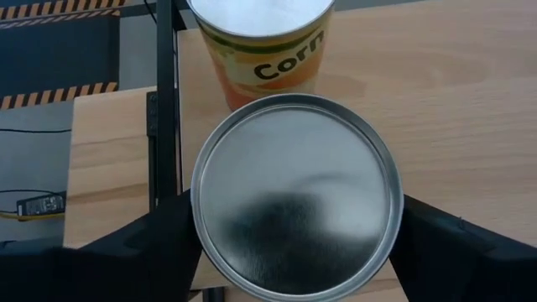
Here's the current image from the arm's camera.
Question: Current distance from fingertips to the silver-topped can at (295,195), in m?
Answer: Something like 0.028 m.

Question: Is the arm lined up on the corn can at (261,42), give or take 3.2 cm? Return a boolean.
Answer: False

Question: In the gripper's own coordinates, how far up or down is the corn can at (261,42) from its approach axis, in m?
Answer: Go 0.060 m up.

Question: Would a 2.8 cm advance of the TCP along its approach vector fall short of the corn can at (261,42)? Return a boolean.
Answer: False

